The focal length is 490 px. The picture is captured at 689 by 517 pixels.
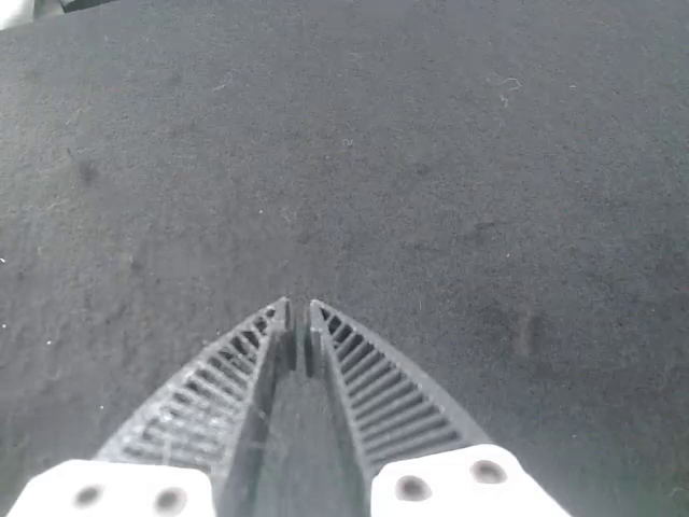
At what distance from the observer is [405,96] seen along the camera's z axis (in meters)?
0.275

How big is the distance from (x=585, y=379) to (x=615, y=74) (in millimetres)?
168

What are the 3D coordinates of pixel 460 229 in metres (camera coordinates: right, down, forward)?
(0.058, -0.010, 0.232)

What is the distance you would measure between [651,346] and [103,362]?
235 millimetres

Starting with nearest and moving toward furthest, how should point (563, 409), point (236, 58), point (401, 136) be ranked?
point (563, 409) → point (401, 136) → point (236, 58)

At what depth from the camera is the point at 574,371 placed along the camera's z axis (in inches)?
7.70

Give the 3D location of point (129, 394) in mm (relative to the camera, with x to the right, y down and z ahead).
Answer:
(-92, 63, 216)

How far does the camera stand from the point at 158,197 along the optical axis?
10.47 inches

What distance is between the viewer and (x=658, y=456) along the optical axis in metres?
0.177

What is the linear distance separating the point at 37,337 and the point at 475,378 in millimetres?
204

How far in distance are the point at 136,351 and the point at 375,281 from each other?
11.4 cm

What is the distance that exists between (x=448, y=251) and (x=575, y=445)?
9.3 cm

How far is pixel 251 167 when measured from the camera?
0.267m

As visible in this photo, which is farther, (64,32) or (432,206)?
(64,32)

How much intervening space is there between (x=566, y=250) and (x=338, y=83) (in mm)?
157

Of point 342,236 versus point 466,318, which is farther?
point 342,236

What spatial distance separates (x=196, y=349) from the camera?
22.2 centimetres

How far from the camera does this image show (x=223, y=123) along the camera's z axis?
28.5 cm

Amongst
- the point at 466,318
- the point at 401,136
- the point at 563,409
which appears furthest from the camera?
the point at 401,136

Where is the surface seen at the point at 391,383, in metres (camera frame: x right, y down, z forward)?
(0.012, 0.029, 0.107)

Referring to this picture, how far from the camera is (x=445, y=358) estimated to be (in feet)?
0.673

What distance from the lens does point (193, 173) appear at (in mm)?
270
